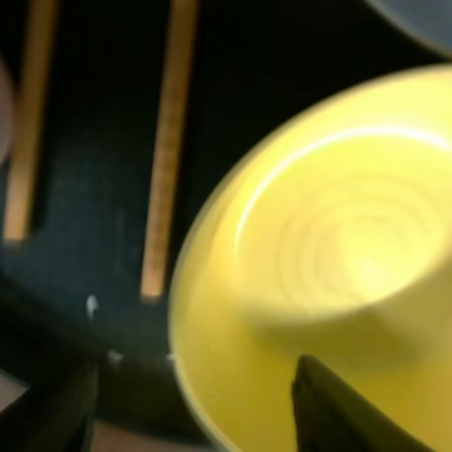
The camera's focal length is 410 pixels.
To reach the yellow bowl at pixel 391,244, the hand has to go right.
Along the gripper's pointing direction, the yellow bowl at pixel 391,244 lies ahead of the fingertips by 53 millimeters.
